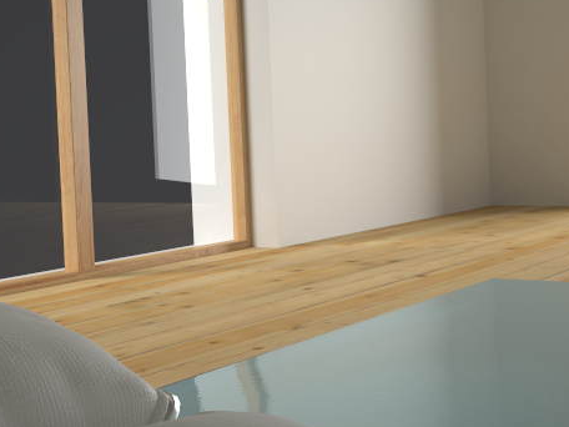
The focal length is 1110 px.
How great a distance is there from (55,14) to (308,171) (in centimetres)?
144

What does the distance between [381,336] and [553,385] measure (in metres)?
0.57

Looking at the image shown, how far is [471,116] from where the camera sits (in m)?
5.99

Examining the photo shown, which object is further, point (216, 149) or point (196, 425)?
point (216, 149)

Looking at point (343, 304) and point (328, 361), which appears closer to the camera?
point (328, 361)

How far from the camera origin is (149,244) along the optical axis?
4.02 m

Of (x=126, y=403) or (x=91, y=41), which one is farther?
(x=91, y=41)

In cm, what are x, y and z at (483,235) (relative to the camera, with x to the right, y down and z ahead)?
(81, 9, 466)

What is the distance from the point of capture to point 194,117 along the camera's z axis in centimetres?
423

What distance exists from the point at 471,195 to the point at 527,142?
1.39ft

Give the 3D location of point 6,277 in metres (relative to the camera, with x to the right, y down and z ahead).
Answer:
(-0.88, 0.20, 3.44)

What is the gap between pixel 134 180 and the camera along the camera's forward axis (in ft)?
12.9

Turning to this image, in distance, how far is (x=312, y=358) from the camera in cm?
233

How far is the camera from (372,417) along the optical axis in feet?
6.11

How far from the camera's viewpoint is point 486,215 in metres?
5.60

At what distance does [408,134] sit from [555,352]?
3.14m

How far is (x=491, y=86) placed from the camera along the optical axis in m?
6.14

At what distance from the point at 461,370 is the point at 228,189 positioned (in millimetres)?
2338

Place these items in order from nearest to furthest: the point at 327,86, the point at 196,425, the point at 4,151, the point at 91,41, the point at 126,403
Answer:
the point at 196,425 → the point at 126,403 → the point at 4,151 → the point at 91,41 → the point at 327,86

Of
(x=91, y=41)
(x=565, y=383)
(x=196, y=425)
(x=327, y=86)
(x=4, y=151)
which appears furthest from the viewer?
(x=327, y=86)

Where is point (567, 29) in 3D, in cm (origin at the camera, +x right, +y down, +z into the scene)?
(147, -96, 589)

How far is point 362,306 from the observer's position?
117 inches

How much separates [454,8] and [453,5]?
0.06ft
